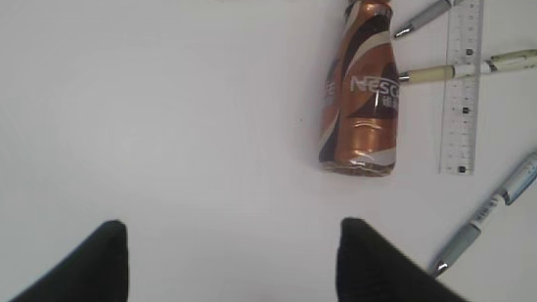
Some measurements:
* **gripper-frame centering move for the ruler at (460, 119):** 0.194 metres right, then 0.067 metres down
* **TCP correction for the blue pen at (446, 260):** 0.171 metres right, then 0.162 metres down
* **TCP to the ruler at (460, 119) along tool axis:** 0.284 metres
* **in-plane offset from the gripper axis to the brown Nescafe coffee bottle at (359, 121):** 0.095 metres right, then 0.050 metres down
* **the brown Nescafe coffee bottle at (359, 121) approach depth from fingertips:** 0.231 metres
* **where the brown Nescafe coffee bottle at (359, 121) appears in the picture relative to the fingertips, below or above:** above
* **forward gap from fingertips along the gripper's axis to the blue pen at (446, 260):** 0.220 metres
